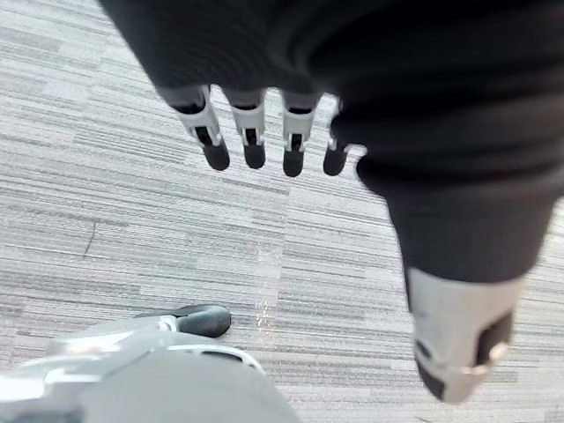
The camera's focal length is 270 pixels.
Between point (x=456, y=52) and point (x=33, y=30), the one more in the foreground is point (x=456, y=52).
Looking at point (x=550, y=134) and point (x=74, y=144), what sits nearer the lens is point (x=550, y=134).
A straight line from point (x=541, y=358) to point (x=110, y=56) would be 1437 millimeters long.
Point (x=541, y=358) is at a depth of 761 millimeters.
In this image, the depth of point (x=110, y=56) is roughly 669 millimeters.
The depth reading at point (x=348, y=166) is 734 millimeters.
